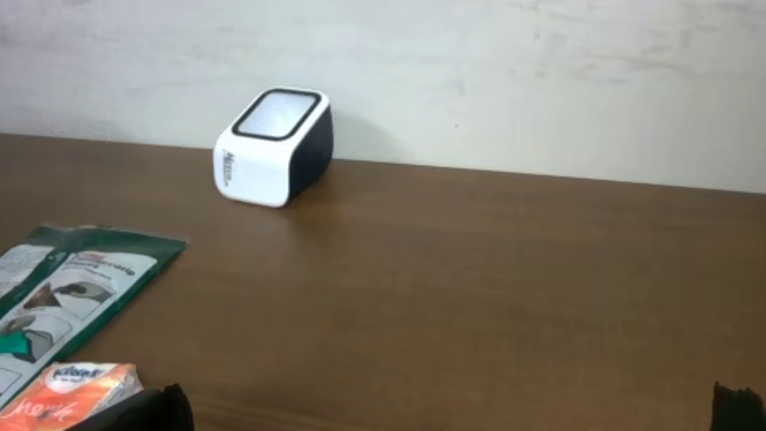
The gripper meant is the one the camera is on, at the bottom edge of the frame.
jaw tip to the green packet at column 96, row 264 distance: 415mm
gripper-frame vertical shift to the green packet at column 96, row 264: 125mm down
